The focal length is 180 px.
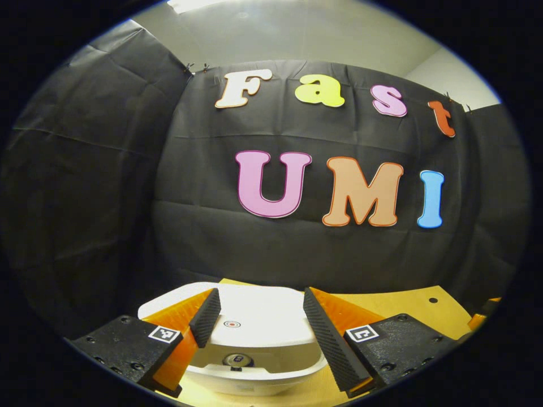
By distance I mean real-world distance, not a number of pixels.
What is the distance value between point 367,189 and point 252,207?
0.48 m

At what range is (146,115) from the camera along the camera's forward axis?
0.53 meters

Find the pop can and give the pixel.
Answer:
(237, 360)

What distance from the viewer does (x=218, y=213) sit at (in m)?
0.76

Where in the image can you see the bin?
(257, 381)

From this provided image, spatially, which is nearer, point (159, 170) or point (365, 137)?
point (365, 137)

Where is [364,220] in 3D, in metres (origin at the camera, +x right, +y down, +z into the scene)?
(0.381, 0.076, 0.661)

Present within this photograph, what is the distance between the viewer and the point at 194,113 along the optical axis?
29.74 inches

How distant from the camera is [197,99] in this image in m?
0.75

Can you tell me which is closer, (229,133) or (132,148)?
(132,148)

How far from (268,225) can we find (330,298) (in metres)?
0.61

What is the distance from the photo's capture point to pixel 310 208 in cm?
69.9

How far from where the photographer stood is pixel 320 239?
2.298 feet

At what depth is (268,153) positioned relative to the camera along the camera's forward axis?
0.71 meters

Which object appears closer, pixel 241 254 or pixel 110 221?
pixel 110 221

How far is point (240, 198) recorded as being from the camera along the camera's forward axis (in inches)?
29.20

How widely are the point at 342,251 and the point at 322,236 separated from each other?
0.12m

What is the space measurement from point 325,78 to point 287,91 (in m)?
0.22

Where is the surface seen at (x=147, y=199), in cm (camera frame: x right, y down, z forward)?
(-55.5, -2.3, 67.0)
